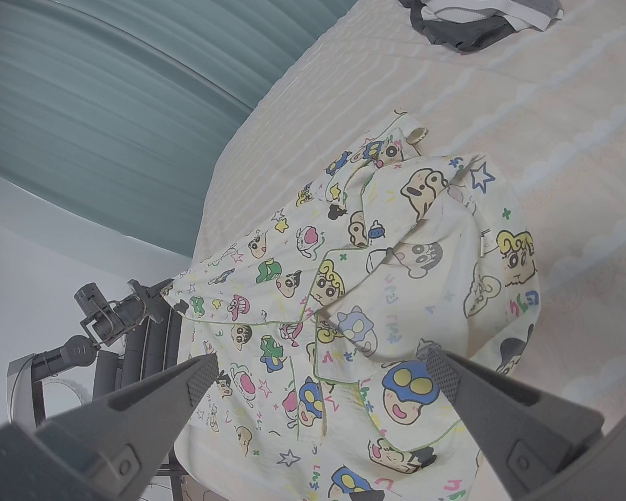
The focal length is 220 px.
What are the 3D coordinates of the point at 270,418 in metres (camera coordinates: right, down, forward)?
(-0.052, 0.204, 0.234)

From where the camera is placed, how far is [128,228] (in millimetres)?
1756

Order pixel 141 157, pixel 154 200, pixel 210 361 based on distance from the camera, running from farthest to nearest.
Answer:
pixel 154 200 > pixel 141 157 > pixel 210 361

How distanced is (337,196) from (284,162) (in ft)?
0.867

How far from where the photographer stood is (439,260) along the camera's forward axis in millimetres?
164

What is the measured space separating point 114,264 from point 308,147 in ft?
7.169

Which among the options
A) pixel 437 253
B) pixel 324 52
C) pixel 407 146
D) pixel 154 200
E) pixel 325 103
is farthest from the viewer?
pixel 154 200

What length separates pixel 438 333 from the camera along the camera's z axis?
0.431 ft

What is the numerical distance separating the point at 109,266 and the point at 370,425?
234.9 cm

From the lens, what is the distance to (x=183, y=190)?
1675 mm

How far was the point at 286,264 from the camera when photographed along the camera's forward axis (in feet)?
1.037

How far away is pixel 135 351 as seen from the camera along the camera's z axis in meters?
1.449

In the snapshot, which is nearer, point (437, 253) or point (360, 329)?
point (437, 253)

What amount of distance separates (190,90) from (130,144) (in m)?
0.620

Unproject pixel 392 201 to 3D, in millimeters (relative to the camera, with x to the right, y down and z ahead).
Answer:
(71, -44, 193)

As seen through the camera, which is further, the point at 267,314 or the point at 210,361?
the point at 267,314

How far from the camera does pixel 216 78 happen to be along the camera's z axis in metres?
1.051

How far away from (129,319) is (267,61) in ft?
4.591

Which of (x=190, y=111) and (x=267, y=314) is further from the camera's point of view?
(x=190, y=111)

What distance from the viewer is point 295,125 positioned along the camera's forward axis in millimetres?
513

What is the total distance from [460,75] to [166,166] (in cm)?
186.3

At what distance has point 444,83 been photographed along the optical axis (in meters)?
0.214

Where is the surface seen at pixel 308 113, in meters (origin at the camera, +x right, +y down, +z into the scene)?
(-0.011, -0.326, 0.484)
